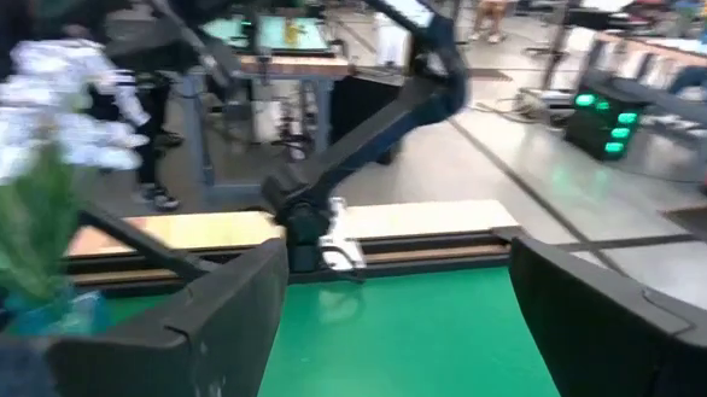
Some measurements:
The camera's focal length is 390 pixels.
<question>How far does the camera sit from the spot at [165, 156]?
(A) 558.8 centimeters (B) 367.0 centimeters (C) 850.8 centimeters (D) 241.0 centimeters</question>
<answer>(D)</answer>
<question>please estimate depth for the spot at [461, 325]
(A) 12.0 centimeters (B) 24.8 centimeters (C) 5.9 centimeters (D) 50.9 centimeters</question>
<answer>(D)</answer>
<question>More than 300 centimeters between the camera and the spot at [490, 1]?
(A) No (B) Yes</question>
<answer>(B)</answer>
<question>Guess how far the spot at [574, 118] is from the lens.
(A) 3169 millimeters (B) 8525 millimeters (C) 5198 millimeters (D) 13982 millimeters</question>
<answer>(A)</answer>
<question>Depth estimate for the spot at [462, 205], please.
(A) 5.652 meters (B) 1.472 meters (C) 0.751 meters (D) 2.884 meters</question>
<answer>(C)</answer>
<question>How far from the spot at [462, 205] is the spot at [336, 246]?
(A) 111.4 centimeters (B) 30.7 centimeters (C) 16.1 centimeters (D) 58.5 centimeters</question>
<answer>(B)</answer>
